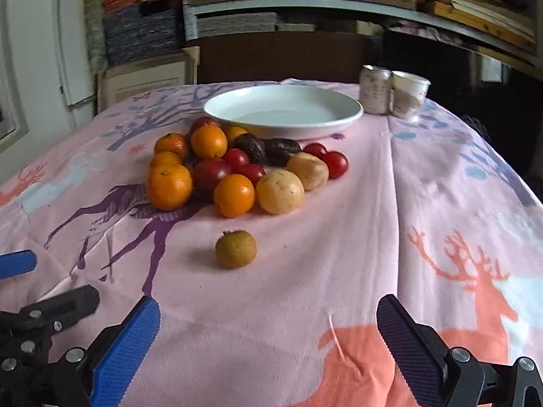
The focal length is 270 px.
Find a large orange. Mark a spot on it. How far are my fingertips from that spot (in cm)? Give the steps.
Where the fingertips would meet: at (271, 297), depth ≈ 12.9 cm
Large orange: at (168, 186), depth ≈ 23.3 cm
Forward = object depth − fingertip depth = 23.3 − 12.9 = 10.4 cm
Right of the fingertips ≈ -9.2 cm
Down from the fingertips ≈ -6.8 cm
Straight-line distance = √(forward² + right² + down²) = √(10.4² + (-9.2)² + (-6.8)²) = 15.5 cm
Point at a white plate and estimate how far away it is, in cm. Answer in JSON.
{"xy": [298, 112], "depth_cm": 45.6}
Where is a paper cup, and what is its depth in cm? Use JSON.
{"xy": [408, 93], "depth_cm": 40.8}
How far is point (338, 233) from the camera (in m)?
0.22
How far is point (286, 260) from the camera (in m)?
0.20
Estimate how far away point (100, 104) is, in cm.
127.2
